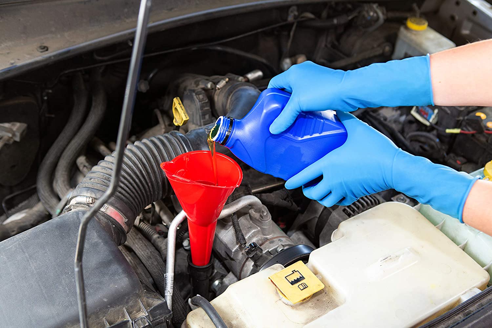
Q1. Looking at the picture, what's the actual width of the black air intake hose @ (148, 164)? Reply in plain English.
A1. 3.9 inches or so.

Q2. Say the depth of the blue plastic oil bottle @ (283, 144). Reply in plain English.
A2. It's about 38.3 inches away.

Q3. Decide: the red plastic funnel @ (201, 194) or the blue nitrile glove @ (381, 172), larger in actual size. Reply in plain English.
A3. The bigger one is the blue nitrile glove.

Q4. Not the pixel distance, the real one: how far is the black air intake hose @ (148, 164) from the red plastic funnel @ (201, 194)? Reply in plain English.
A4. The distance is about 7.2 inches.

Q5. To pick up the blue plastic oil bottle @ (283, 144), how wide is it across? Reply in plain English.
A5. I'd put it at 5.2 inches.

